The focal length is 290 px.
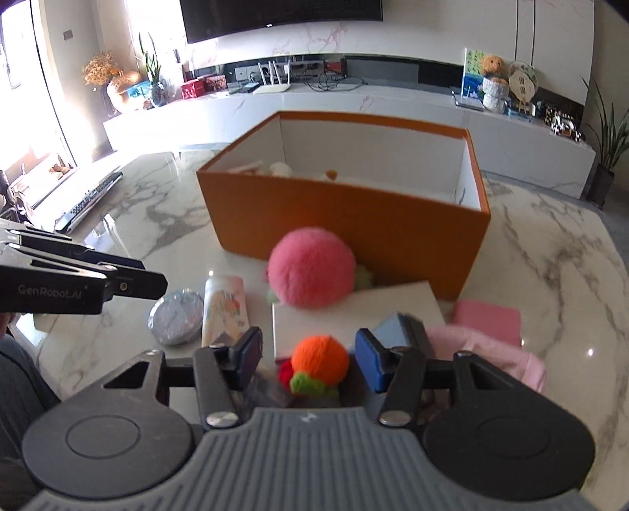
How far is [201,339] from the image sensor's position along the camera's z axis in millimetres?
273

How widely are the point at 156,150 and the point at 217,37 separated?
98.5cm

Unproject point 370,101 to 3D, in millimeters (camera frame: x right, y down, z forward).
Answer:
(292, -782, 1246)

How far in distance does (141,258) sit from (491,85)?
1.528 metres

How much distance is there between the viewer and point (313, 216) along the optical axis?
10.91 inches

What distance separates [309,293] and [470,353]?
17.7 centimetres

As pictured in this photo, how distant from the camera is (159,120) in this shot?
67.40 inches

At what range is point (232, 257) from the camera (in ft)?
1.202

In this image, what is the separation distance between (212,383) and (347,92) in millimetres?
1502

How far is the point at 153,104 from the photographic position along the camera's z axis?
5.485 ft

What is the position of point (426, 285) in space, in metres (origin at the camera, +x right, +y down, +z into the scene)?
(0.115, 0.021, 0.273)

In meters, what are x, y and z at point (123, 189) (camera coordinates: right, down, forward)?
(-0.422, -0.170, 0.559)

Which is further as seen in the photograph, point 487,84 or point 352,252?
point 487,84

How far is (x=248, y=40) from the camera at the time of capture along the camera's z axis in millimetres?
1374

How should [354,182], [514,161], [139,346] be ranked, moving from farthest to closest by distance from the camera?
[514,161] → [354,182] → [139,346]

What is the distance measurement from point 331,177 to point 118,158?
2349 millimetres

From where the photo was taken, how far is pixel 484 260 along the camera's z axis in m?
0.326

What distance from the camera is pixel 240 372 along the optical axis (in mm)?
92

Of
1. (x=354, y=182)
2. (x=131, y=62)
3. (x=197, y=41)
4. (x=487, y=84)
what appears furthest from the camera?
(x=131, y=62)

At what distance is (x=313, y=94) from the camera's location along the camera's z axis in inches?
51.79

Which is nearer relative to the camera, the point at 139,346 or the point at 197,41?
the point at 139,346

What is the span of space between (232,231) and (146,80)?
2184 mm

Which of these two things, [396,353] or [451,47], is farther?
[451,47]
